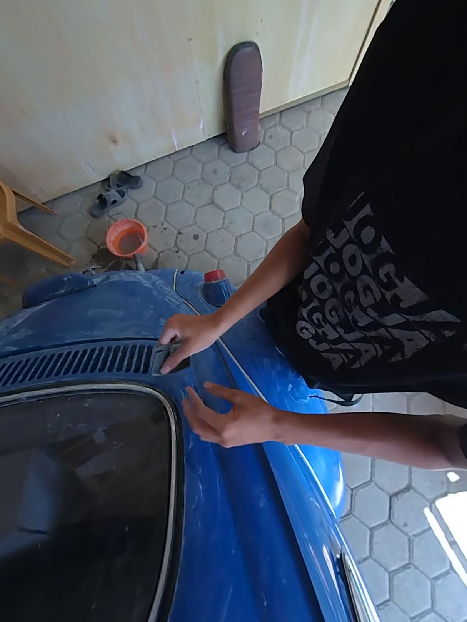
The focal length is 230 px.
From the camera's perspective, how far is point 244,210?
5.156 ft

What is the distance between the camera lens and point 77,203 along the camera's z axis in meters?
1.616

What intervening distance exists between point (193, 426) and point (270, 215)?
150.0 centimetres

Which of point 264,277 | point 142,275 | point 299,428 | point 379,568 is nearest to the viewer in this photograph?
point 299,428

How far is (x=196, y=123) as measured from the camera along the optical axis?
4.905 ft

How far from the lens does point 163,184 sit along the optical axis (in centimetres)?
160.5

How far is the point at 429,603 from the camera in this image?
1148 millimetres

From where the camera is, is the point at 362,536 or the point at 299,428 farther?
the point at 362,536

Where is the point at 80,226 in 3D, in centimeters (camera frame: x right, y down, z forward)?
(-104.7, -58.1, 160.8)

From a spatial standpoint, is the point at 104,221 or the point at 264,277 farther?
the point at 104,221

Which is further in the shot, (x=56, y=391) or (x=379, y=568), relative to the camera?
(x=379, y=568)

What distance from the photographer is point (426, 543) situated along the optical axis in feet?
3.938

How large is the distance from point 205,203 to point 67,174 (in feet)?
2.862

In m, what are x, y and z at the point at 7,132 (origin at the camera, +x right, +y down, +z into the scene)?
(-1.118, -0.884, 1.160)

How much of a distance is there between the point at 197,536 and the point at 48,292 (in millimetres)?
837

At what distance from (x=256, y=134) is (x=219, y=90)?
0.328m

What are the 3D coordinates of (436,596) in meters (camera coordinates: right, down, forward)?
(1.001, 1.410, 1.161)

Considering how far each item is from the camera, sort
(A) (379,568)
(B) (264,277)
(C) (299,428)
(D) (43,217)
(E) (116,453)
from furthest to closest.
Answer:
(D) (43,217) → (A) (379,568) → (E) (116,453) → (B) (264,277) → (C) (299,428)

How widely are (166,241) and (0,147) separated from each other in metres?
0.912

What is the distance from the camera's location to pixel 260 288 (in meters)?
0.423

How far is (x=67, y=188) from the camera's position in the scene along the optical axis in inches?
61.85

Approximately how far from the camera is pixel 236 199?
157.9 cm

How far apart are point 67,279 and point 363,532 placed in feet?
5.947
